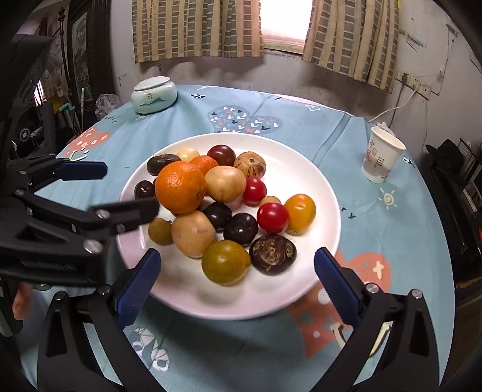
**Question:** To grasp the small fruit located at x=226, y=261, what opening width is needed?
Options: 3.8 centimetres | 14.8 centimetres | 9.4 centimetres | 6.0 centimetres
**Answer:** 3.8 centimetres

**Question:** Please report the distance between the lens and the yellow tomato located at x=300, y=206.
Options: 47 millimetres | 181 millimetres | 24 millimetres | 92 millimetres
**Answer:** 181 millimetres

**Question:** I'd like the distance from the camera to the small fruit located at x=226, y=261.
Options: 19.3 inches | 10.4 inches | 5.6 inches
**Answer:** 5.6 inches

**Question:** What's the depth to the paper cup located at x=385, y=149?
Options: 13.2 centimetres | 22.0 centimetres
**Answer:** 22.0 centimetres

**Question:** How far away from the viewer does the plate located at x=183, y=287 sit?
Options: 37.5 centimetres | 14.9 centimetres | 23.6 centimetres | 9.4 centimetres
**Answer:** 14.9 centimetres

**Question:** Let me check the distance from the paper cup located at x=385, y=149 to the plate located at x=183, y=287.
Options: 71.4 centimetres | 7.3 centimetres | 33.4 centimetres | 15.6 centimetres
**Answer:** 33.4 centimetres

